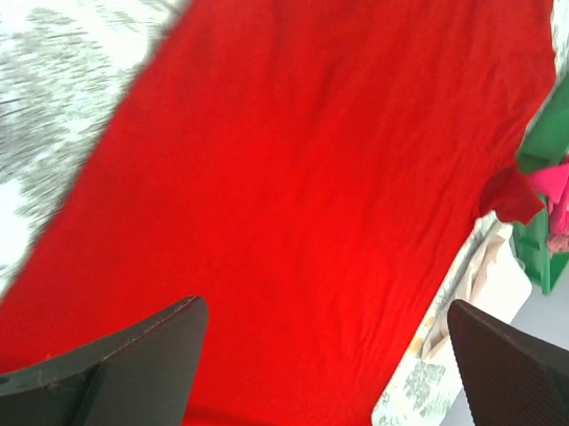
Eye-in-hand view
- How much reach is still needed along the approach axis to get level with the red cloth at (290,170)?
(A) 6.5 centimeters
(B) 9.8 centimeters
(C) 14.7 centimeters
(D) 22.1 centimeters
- C
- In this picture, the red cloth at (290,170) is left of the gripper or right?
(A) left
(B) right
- A
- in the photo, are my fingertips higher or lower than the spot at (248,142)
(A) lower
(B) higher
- A
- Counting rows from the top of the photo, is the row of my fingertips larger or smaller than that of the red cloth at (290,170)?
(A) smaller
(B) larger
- B
